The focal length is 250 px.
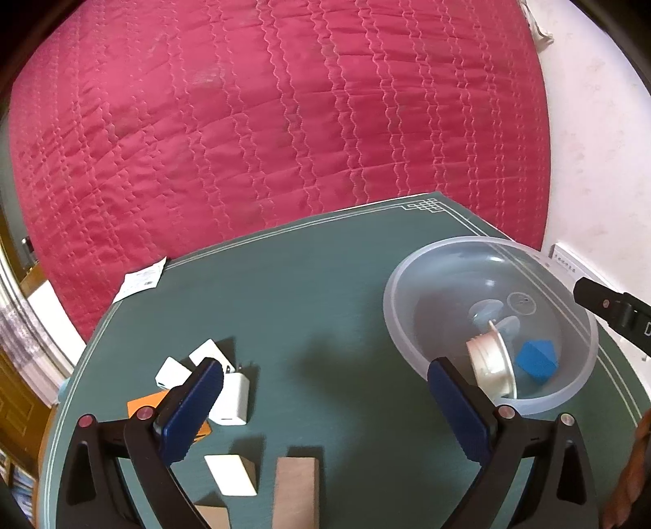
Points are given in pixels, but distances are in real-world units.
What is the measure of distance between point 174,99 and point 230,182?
0.23 metres

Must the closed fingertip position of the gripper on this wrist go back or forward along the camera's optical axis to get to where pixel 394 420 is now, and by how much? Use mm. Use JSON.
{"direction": "forward", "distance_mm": 32}

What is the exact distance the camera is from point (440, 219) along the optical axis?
1.289ft

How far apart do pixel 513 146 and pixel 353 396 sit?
72.0 centimetres

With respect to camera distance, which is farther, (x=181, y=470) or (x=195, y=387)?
(x=181, y=470)

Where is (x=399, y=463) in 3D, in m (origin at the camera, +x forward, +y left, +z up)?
(0.135, -0.049, -0.121)

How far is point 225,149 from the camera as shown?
1.347 feet

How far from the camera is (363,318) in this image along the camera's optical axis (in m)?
0.26

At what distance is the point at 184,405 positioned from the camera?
0.231ft

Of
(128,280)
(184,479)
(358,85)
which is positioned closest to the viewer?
(184,479)

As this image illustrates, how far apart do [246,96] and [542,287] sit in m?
0.56

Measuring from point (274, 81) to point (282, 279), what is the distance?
37.8 centimetres

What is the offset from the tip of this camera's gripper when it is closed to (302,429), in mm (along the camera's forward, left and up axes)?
(41, 19, -76)

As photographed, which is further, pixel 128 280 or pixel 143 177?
pixel 128 280

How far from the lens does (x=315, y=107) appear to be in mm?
391

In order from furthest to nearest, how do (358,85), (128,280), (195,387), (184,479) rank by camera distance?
1. (128,280)
2. (358,85)
3. (184,479)
4. (195,387)

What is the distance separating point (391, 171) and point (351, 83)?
209mm

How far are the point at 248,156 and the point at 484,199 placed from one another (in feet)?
1.89

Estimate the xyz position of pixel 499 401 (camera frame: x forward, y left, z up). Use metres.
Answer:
(0.115, -0.105, -0.071)

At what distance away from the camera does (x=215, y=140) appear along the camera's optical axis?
0.40 meters

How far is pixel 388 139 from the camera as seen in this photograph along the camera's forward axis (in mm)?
445

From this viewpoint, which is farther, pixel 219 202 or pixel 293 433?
pixel 219 202

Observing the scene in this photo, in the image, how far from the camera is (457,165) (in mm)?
483

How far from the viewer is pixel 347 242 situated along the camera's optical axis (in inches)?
15.33

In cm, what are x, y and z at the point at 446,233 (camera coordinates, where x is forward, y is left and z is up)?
(35.5, -18.8, 8.3)

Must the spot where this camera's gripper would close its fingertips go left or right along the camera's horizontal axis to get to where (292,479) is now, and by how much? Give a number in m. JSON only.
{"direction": "left", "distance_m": 0.022}

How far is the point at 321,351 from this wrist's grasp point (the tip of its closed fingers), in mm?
105
